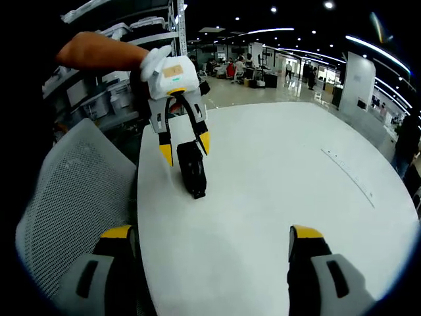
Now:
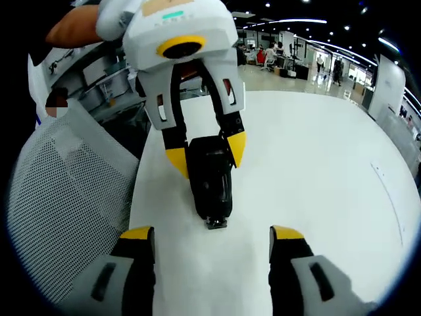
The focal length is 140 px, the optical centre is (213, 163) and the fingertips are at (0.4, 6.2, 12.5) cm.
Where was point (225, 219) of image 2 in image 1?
[204, 191]
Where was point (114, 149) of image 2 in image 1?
[117, 157]
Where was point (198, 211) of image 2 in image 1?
[187, 186]
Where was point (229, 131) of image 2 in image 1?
[200, 132]
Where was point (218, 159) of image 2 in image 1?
[195, 152]
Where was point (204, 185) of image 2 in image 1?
[188, 164]
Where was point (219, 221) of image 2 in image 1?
[200, 191]
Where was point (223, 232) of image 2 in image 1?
[205, 200]
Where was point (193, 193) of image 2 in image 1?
[182, 175]
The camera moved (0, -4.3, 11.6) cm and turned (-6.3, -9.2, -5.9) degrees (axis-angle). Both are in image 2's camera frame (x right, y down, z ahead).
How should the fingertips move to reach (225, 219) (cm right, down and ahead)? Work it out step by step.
Same point in image 1: (204, 191)
Lens distortion: small
Corrected for the turn = (204, 191) rotated by (6.3, 9.2, 5.9) degrees = (224, 175)
Parallax in y = 175 - 219 = -44 px
Pixels from centre = 175 - 163 = 12 px
Depth = (focal length × move down - pixels from centre × move ahead) / parallax = (140 × (-4.3) - 12 × 11.6) / (-44) = (-602 - 139.2) / (-44) = -741.2 / (-44) = 16.8 cm
Right of the camera ≈ 1.5 cm
Down from the camera ≈ 7.2 cm
Offset = (right, down, depth) - fingertips = (1.5, 7.2, 16.8) - (0.4, 6.2, 12.5) = (1.1, 1.0, 4.3) cm
Between the fingers? no
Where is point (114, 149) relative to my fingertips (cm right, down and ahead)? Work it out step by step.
Same point in image 1: (117, 157)
Lens distortion: noticeable, but triangulation still works here
Corrected for the turn = (117, 157) rotated by (6.3, 9.2, 5.9) degrees = (148, 135)
Parallax in x = 148 - 114 = 34 px
Pixels from centre = 148 - 213 = -65 px
Depth = (focal length × move right - pixels from centre × move ahead) / parallax = (140 × 0 - (-65) × 11.6) / 34 = (0 - (-754)) / 34 = 754 / 34 = 22.2 cm
Right of the camera ≈ -19.2 cm
Down from the camera ≈ -2.8 cm
Offset = (right, down, depth) - fingertips = (-19.2, -2.8, 22.2) - (0.4, 6.2, 12.5) = (-19.6, -9.0, 9.7) cm
Between the fingers? no
